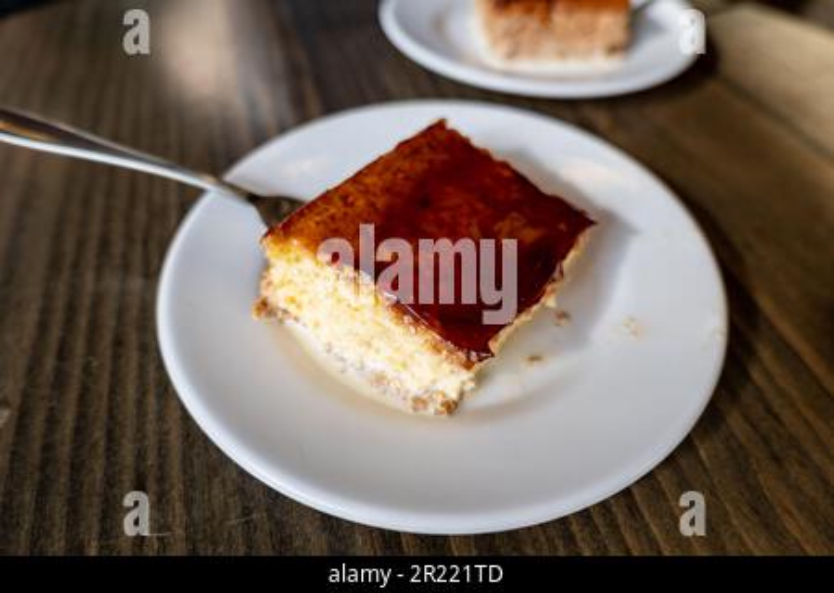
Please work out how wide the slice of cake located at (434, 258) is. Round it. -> approx. 0.07 m
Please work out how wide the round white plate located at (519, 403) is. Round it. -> approx. 0.16 m
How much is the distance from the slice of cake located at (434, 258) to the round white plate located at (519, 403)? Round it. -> approx. 0.05 m
